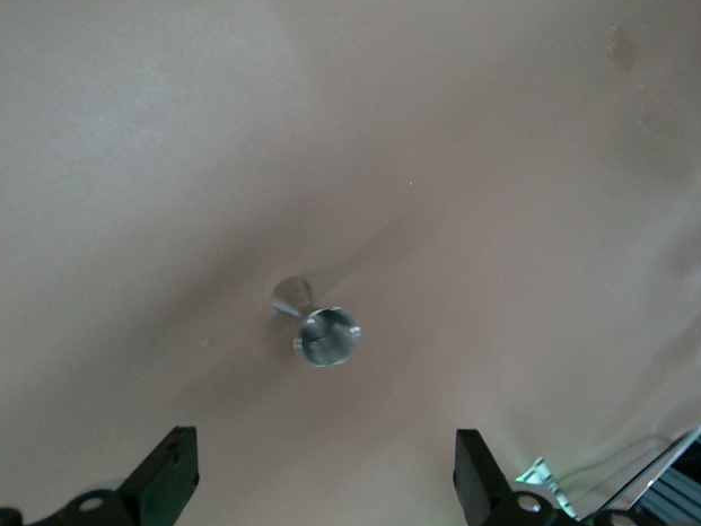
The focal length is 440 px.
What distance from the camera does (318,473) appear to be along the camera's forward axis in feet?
1.60

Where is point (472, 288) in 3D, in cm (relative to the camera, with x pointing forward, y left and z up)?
(51.3, -14.4, -3.0)

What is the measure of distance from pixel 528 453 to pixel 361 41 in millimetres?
572

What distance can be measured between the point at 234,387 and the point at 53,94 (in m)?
0.29

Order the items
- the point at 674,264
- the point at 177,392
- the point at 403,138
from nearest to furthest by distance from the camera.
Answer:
the point at 177,392
the point at 403,138
the point at 674,264

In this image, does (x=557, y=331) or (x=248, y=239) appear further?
(x=557, y=331)

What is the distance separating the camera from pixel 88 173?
349 millimetres

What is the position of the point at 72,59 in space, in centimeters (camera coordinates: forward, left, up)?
(33.0, 20.8, 15.3)

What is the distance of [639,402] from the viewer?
0.68 metres

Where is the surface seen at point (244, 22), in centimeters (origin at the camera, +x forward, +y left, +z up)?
(36.8, 8.9, 20.2)

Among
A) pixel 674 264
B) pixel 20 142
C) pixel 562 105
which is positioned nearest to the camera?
pixel 20 142

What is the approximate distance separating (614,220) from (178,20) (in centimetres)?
55.7

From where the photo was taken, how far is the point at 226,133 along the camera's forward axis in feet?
1.25

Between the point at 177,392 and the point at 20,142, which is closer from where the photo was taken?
the point at 20,142

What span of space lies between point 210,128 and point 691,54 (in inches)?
24.22

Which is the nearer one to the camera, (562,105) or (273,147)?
(273,147)

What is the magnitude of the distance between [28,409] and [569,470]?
69.7 centimetres

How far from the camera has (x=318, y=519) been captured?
0.50 metres

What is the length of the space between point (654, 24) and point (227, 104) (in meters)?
0.53

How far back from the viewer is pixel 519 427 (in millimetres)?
592

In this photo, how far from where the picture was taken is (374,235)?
0.45 meters

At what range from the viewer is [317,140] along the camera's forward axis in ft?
1.35

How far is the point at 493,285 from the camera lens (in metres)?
0.52
